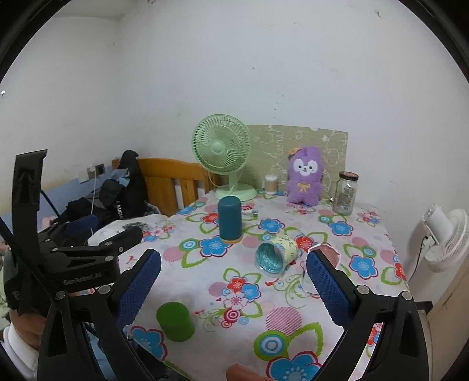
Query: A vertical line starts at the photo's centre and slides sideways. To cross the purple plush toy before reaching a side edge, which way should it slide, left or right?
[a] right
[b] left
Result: a
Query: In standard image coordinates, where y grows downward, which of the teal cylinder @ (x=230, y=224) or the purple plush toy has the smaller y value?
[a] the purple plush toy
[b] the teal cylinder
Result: a
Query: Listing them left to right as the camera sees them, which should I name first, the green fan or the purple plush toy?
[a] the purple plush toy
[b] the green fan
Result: b
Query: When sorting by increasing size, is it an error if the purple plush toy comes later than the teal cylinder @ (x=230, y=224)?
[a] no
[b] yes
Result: a
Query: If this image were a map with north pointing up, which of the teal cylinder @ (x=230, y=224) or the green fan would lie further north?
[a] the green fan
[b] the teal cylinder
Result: a
